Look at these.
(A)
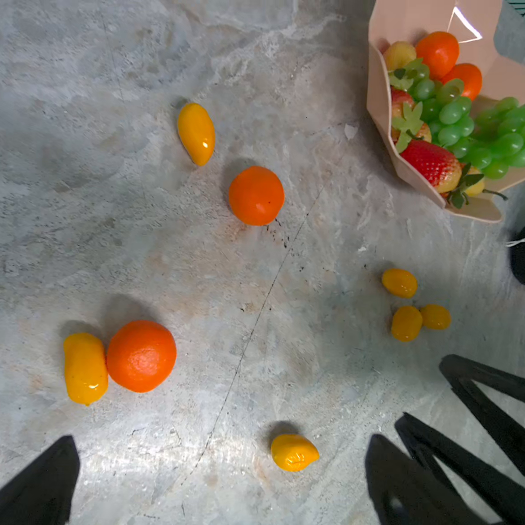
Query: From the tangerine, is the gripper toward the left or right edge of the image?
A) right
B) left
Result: A) right
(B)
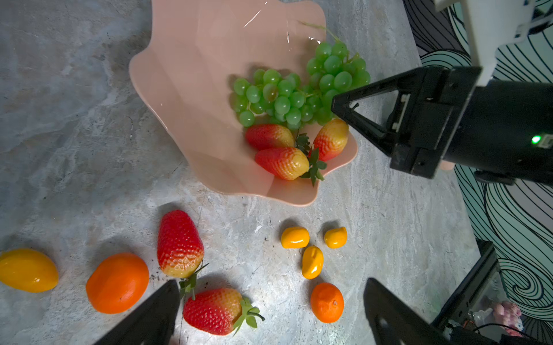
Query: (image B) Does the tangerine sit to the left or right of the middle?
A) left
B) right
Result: A) left
